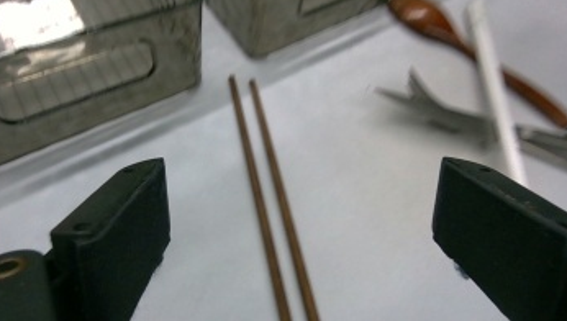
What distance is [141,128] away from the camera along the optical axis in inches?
8.98

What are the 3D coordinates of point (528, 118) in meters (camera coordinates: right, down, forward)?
(0.198, -0.034, 0.291)

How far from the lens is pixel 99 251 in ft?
0.20

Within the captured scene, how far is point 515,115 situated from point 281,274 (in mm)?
231

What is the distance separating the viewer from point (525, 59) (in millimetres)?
323

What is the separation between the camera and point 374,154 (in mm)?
251

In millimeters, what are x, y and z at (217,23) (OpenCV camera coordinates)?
(-53, -109, 278)

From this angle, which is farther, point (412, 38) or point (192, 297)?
point (412, 38)

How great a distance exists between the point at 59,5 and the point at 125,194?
0.26 m

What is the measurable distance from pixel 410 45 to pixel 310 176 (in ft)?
0.52

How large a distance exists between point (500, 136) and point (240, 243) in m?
0.20

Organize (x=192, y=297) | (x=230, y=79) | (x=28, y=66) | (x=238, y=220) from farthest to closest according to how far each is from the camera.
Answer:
(x=230, y=79), (x=238, y=220), (x=192, y=297), (x=28, y=66)

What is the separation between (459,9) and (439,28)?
5.8 centimetres

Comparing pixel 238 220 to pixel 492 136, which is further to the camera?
pixel 492 136

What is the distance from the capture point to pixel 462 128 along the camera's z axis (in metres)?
0.25

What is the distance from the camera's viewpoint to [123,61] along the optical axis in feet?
0.81

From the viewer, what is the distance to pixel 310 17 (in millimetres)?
260

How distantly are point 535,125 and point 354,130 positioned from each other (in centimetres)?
15.5

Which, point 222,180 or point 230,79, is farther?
point 230,79

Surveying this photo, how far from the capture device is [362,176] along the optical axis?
0.794ft

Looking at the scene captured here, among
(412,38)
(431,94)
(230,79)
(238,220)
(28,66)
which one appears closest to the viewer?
(28,66)

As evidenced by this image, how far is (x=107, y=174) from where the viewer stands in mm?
211

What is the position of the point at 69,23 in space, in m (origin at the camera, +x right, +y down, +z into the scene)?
(-0.156, -0.100, 0.251)
